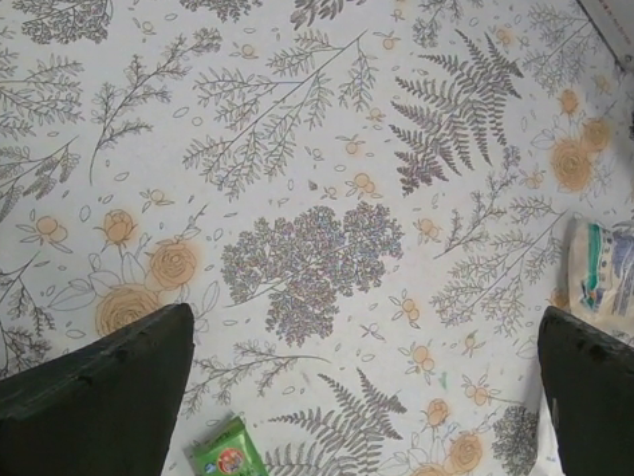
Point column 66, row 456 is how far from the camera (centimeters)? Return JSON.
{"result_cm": 9.1}

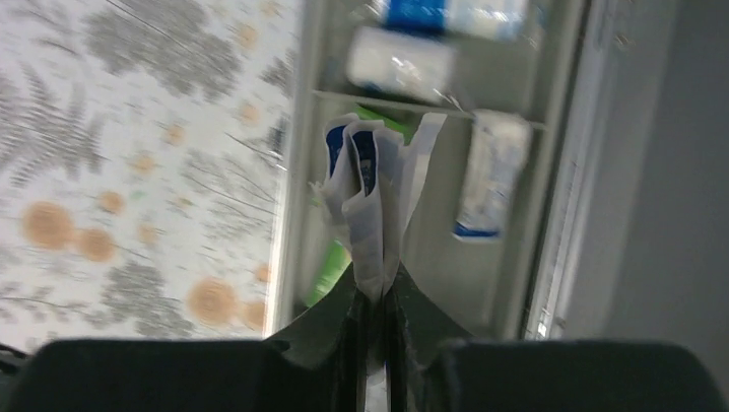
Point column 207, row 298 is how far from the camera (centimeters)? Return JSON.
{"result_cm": 37.7}

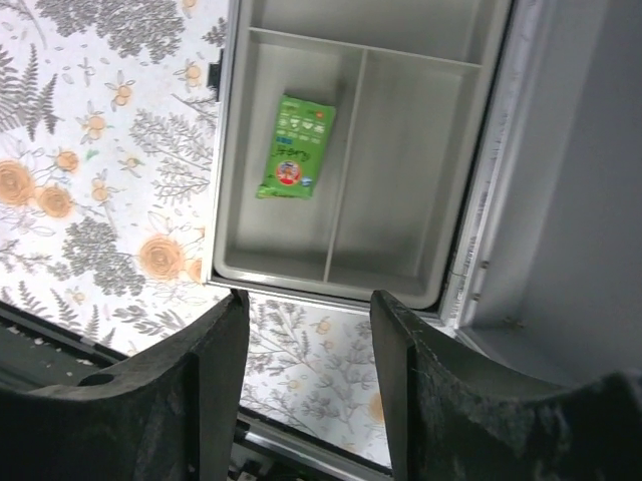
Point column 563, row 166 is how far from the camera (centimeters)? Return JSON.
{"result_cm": 24.9}

